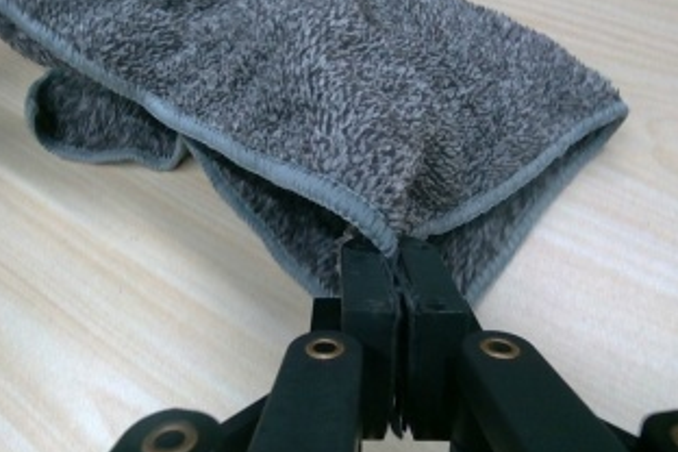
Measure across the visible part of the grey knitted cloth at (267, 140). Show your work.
Physical span ~ 22.9 cm
Opposite edges: (40, 140), (605, 140)
Span in the image = 605 - 40 = 565 px
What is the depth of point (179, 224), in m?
0.183
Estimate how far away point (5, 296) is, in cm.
17.5
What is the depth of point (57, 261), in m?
0.180
